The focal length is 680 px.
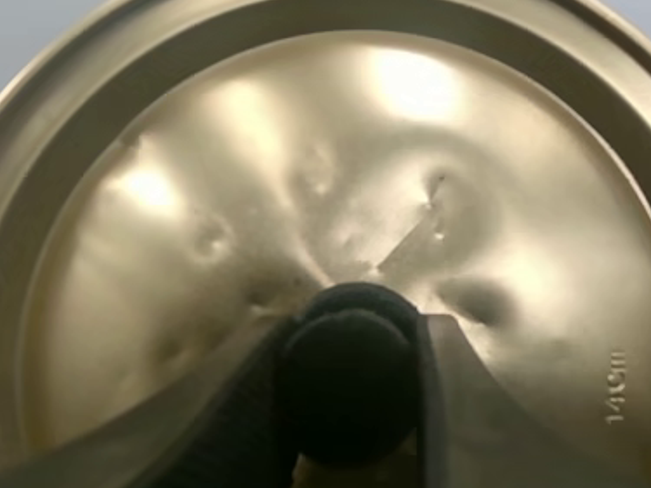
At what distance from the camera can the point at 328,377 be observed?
4.61 inches

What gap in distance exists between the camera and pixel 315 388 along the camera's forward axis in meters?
0.118

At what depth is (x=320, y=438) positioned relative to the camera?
11.8 cm

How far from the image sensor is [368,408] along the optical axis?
0.116m

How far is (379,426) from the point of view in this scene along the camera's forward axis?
0.117 metres

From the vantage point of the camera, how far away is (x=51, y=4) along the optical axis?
41.5cm

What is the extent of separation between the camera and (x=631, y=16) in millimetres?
393

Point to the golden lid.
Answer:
(556, 212)
